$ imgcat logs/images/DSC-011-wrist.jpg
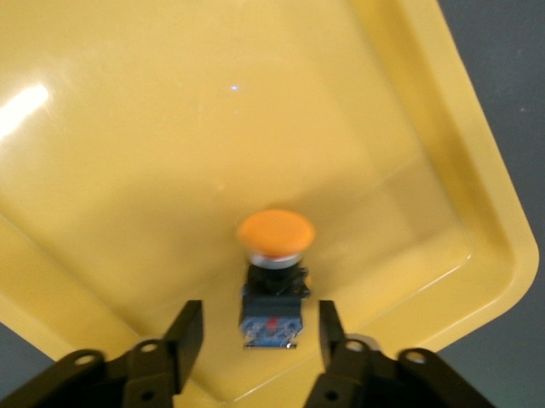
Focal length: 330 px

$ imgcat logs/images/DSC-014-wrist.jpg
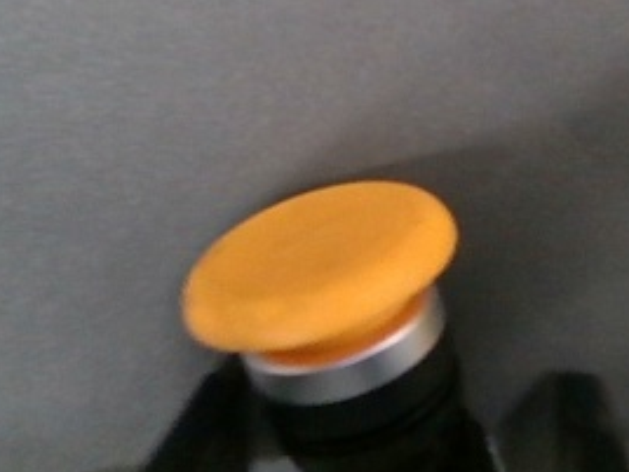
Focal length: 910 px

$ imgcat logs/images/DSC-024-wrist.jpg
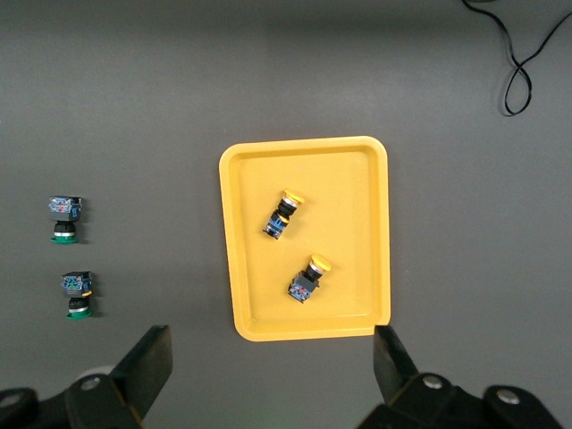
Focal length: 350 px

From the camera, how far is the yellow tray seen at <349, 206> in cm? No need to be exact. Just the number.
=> 58
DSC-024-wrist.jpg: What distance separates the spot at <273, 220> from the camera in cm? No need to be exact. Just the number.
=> 55
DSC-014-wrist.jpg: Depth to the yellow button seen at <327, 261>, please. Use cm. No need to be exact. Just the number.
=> 12
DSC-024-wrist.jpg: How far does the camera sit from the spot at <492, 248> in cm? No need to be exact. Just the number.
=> 59
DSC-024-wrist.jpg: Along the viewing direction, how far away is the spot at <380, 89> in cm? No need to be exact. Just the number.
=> 55
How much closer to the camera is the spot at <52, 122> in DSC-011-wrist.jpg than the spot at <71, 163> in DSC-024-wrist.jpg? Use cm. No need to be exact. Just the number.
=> 41
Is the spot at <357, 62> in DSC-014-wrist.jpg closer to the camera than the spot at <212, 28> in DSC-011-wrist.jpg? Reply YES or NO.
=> YES
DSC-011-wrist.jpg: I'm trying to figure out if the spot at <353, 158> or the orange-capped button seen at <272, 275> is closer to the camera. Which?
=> orange-capped button seen at <272, 275>
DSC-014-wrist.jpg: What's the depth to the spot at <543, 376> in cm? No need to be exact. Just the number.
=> 15
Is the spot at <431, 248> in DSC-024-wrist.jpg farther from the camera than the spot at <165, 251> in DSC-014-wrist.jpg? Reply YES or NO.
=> YES
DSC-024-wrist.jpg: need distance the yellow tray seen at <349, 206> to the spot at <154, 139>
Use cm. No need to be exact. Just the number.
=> 34
